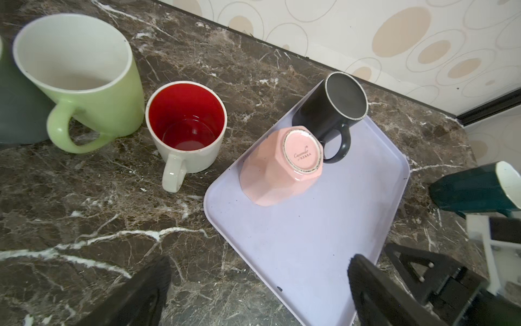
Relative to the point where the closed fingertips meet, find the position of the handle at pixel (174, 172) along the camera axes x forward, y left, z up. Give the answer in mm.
(98, 87, 42)
